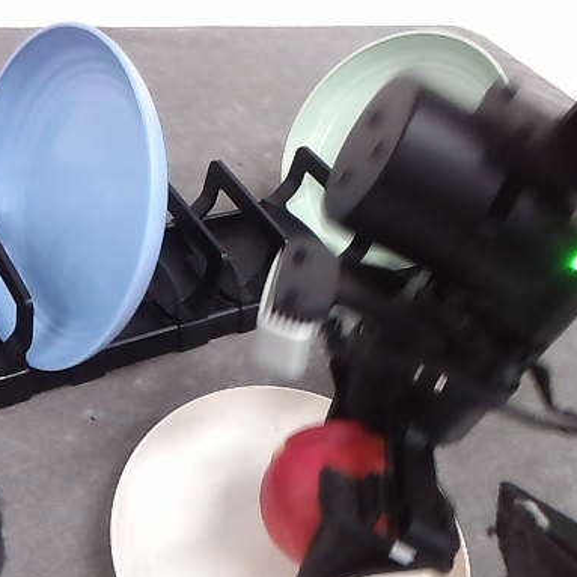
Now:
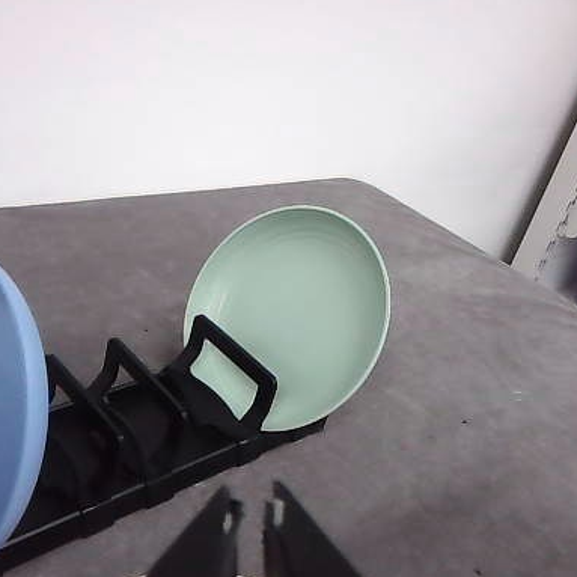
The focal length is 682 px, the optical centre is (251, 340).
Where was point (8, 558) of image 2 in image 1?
[111, 359]
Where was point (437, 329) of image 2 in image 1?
hidden
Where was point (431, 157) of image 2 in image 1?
[552, 11]
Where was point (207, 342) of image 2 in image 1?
[307, 176]
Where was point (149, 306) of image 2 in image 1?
[244, 141]
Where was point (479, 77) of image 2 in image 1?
out of view
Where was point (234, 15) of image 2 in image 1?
out of view
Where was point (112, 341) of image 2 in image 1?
[214, 162]
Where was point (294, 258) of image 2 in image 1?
hidden
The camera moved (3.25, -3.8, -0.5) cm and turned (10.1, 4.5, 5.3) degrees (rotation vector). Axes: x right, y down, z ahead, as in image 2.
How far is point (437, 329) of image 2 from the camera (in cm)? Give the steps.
Match in image 1: hidden, so can't triangulate
Estimated depth: about 82.4 cm
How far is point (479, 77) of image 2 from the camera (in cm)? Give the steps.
Match in image 1: out of view, so can't triangulate
Estimated depth: about 124.4 cm
